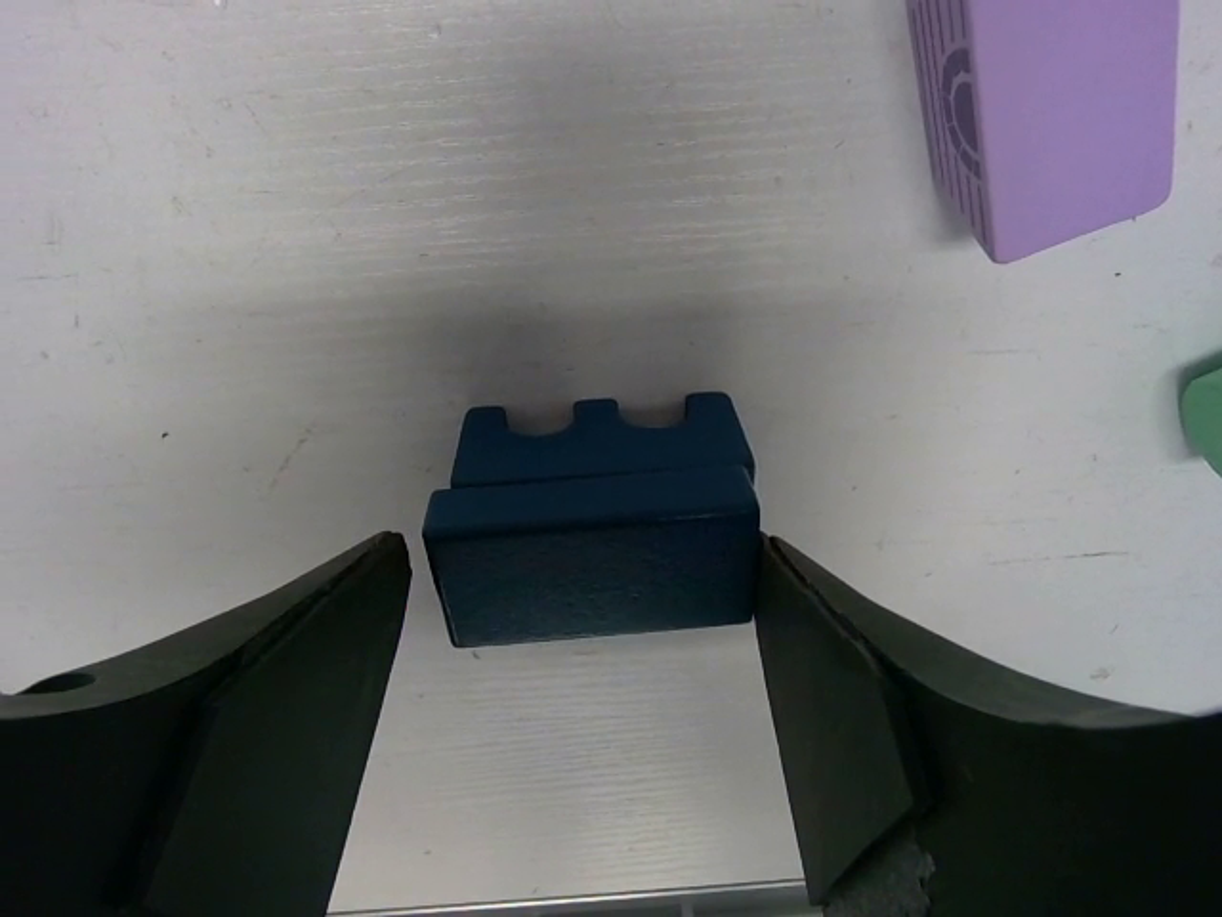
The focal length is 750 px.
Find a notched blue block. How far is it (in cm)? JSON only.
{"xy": [604, 526], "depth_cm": 13.3}
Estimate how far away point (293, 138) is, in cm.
13.3
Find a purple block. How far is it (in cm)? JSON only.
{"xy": [1045, 94], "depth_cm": 11.4}
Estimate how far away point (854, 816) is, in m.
0.09
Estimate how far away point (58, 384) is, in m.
0.16
